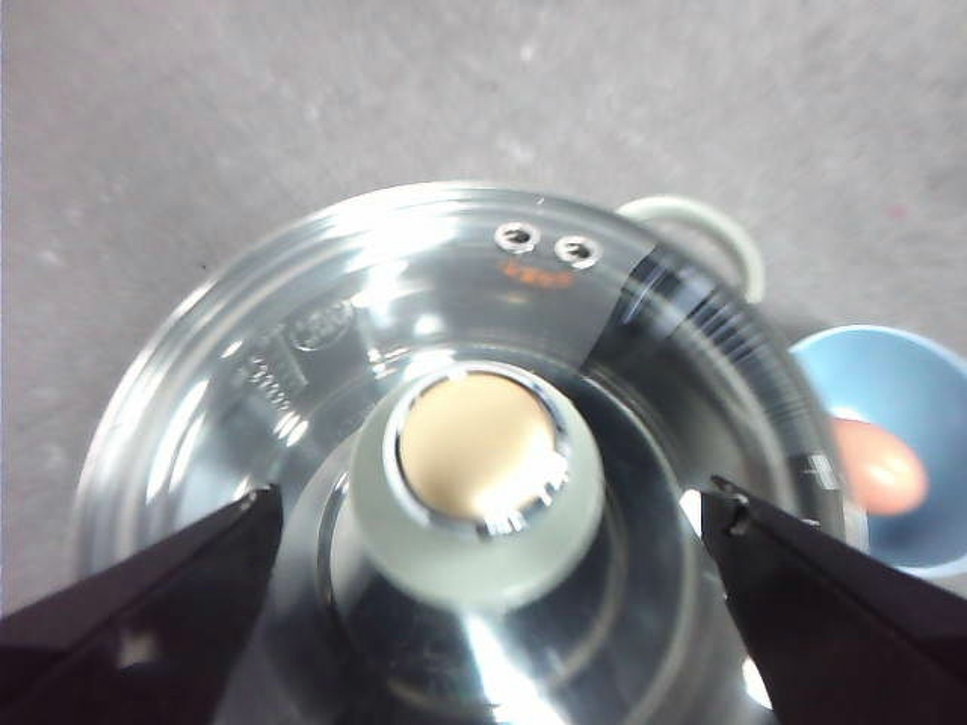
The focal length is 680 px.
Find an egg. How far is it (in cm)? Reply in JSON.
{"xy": [881, 467], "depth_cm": 32.7}
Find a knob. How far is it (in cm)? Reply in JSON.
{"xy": [476, 476], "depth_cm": 16.4}
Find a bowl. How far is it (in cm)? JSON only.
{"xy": [922, 378], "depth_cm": 34.0}
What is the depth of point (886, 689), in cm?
8.2
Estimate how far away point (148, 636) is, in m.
0.088
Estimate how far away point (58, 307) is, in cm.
39.4
